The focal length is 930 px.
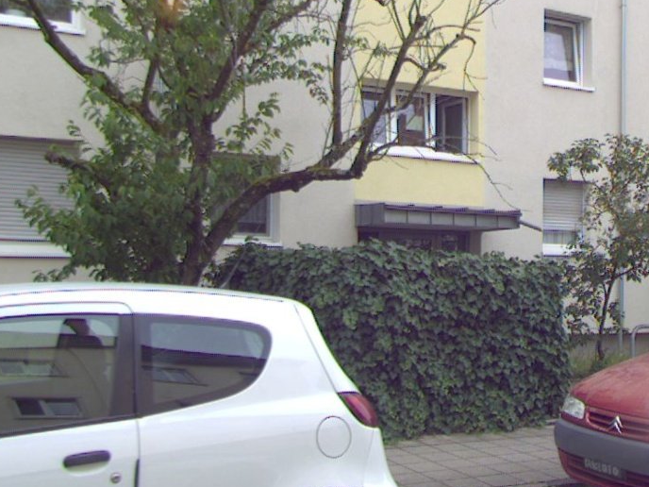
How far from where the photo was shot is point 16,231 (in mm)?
12357

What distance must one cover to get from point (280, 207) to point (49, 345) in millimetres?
9593

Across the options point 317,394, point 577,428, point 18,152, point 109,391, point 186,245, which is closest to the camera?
point 109,391

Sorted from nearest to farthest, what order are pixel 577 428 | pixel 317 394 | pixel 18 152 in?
pixel 317 394 < pixel 577 428 < pixel 18 152

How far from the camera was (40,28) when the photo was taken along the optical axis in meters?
10.1

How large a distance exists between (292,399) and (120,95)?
731cm

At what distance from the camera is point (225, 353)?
4642mm

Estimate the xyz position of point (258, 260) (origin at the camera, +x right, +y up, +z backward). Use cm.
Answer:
(-64, -16, -959)

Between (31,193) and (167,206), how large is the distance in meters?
3.68

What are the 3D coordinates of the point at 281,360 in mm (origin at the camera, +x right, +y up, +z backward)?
(-178, -486, -4059)

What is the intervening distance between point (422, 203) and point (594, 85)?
4.69 m

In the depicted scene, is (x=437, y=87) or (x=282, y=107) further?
(x=437, y=87)

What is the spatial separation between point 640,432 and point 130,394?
3129 millimetres

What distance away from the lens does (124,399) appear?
3708 mm

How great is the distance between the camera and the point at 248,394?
3.91 meters

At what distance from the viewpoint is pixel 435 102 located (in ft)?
52.4

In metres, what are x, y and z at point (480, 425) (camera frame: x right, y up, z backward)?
(1.49, -1.66, -8.67)

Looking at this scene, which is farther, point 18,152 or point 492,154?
point 492,154

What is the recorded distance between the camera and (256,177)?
10103mm

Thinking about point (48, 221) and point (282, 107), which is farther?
point (282, 107)

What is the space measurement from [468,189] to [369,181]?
1.77 metres

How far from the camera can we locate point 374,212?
1301cm

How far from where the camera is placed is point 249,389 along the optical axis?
155 inches
